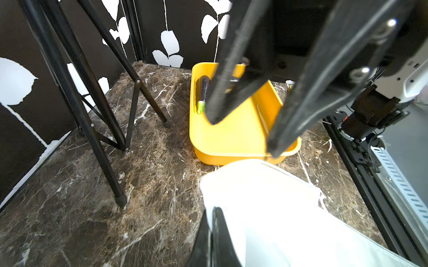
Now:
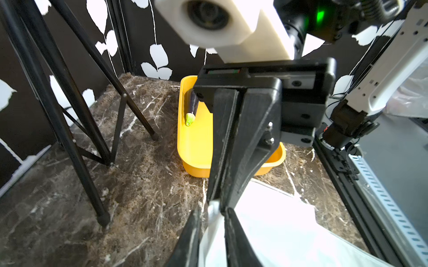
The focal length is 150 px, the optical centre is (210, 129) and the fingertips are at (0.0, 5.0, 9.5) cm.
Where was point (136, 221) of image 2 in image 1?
[151, 204]
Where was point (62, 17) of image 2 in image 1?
[78, 2]
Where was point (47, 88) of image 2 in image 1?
[66, 73]
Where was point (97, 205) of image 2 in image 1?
[115, 187]
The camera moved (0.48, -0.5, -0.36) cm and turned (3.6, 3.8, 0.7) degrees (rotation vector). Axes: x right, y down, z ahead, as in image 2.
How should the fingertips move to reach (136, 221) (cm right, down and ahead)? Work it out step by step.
In image 1: (151, 204)
Lens distortion: small
Corrected for the turn = (151, 204) rotated by (-3.6, -3.8, -0.7) degrees = (138, 219)
Shift in x = 138 − 136 = 2 px, too small to triangulate
Depth ≈ 28.0 cm
Right of the camera ≈ -13.7 cm
Down from the camera ≈ 16.2 cm
Offset = (right, down, depth) − fingertips = (-13.7, 16.2, 28.0) − (0.0, 5.0, 9.5) = (-13.7, 11.2, 18.5) cm
Between the fingers? no
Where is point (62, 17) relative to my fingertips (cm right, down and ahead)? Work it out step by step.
In image 1: (78, 2)
Lens distortion: small
Corrected for the turn = (78, 2) rotated by (-3.6, -3.8, -0.7) degrees = (65, 12)
Shift in y = 12 − 17 = -5 px, too small to triangulate
Depth ≈ 17.7 cm
Right of the camera ≈ -17.5 cm
Down from the camera ≈ -12.5 cm
Offset = (right, down, depth) − fingertips = (-17.5, -12.5, 17.7) − (0.0, 5.0, 9.5) = (-17.5, -17.5, 8.2) cm
Between the fingers? no
